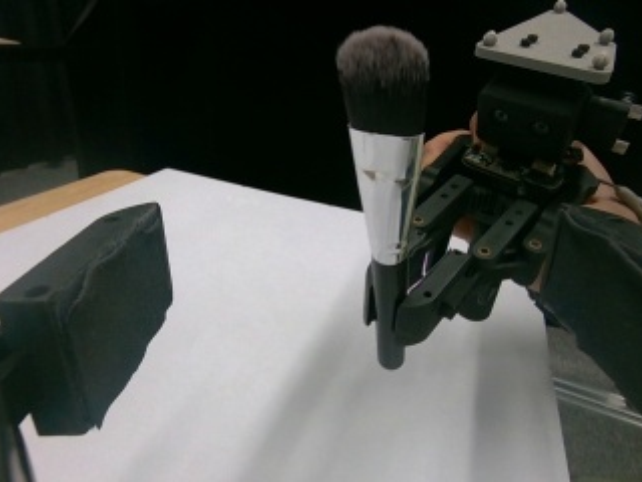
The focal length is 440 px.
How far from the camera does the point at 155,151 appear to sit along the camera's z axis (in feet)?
4.396

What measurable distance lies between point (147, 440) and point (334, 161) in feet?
2.783

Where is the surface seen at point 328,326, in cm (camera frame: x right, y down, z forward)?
(0.6, 6.7, 34.4)

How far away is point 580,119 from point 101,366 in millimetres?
210

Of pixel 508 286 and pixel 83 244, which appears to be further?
pixel 508 286

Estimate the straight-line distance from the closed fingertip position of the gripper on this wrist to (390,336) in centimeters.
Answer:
6.7

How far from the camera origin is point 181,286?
0.373 metres

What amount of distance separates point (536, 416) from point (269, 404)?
0.568ft

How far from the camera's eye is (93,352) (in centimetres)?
7.1

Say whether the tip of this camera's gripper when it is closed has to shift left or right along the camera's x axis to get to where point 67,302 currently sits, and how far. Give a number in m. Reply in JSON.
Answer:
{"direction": "left", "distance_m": 0.049}

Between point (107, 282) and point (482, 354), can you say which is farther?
point (482, 354)

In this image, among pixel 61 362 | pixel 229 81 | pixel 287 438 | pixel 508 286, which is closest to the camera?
pixel 61 362

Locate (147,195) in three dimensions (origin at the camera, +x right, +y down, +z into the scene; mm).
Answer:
(-214, -56, 539)

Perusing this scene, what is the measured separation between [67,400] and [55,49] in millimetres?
1474

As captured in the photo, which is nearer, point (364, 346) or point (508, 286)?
point (364, 346)

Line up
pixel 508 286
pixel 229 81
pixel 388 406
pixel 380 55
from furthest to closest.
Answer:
pixel 229 81 → pixel 508 286 → pixel 388 406 → pixel 380 55

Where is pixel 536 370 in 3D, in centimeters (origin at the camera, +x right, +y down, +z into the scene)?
(16.0, 9.6, 32.0)

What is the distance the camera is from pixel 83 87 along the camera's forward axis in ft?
4.286

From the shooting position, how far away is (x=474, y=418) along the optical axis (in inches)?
10.81

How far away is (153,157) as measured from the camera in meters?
1.353

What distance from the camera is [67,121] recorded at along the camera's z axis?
7.737ft

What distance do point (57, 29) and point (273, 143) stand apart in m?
1.804

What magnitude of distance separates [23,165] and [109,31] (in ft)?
4.569

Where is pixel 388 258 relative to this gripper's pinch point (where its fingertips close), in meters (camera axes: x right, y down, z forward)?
(0.010, 0.003, 0.025)

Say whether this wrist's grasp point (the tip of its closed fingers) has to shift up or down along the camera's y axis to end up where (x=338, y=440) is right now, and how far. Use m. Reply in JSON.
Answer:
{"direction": "down", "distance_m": 0.113}

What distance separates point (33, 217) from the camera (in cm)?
49.5

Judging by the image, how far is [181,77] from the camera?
46.78 inches
